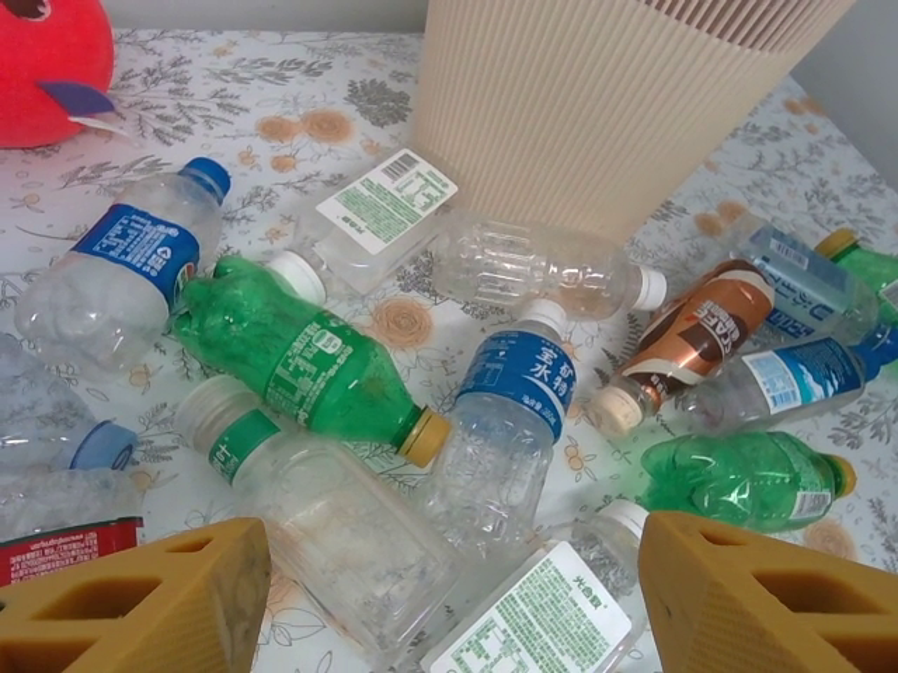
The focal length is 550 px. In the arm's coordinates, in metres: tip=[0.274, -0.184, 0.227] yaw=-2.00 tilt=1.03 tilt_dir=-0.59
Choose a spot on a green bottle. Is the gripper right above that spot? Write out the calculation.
Green bottle: pixel (319, 372)
Going straight down, the gripper lands at: (358, 626)
Error right in the picture ≈ -0.029 m
Error up in the picture ≈ 0.114 m
Picture right, in the arm's axes = (cos(yaw), sin(yaw)) = (cos(-2.00), sin(-2.00)) = (-0.416, -0.909)
Picture up, in the arm's axes = (-sin(yaw), cos(yaw)) = (0.909, -0.416)
Move = error right * picture right + error up * picture up = -0.029 * (-0.416, -0.909) + 0.114 * (0.909, -0.416) = (0.116, -0.021) m
Target = tip + move = (0.274, -0.184) + (0.116, -0.021) = (0.390, -0.205) m
Distance to move = sqrt(0.116^2 + (-0.021)^2) = 0.118 m
Lined up (within 0.02 m)? 0.118 >= 0.02, so no
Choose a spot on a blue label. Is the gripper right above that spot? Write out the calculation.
Blue label: pixel (522, 368)
Going straight down, the gripper lands at: (358, 626)
Error right in the picture ≈ 0.080 m
Error up in the picture ≈ 0.128 m
Picture right, in the arm's axes = (cos(yaw), sin(yaw)) = (cos(-2.00), sin(-2.00)) = (-0.416, -0.909)
Picture up, in the arm's axes = (-sin(yaw), cos(yaw)) = (0.909, -0.416)
Move = error right * picture right + error up * picture up = 0.080 * (-0.416, -0.909) + 0.128 * (0.909, -0.416) = (0.083, -0.126) m
Target = tip + move = (0.274, -0.184) + (0.083, -0.126) = (0.357, -0.310) m
Distance to move = sqrt(0.083^2 + (-0.126)^2) = 0.151 m
Lined up (within 0.02 m)? 0.151 >= 0.02, so no
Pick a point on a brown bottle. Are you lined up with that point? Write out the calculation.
Brown bottle: pixel (693, 335)
Going straight down, the gripper lands at: (358, 626)
Error right in the picture ≈ 0.208 m
Error up in the picture ≈ 0.173 m
Picture right, in the arm's axes = (cos(yaw), sin(yaw)) = (cos(-2.00), sin(-2.00)) = (-0.416, -0.909)
Picture up, in the arm's axes = (-sin(yaw), cos(yaw)) = (0.909, -0.416)
Move = error right * picture right + error up * picture up = 0.208 * (-0.416, -0.909) + 0.173 * (0.909, -0.416) = (0.071, -0.261) m
Target = tip + move = (0.274, -0.184) + (0.071, -0.261) = (0.345, -0.445) m
Distance to move = sqrt(0.071^2 + (-0.261)^2) = 0.270 m
Lined up (within 0.02 m)? 0.270 >= 0.02, so no
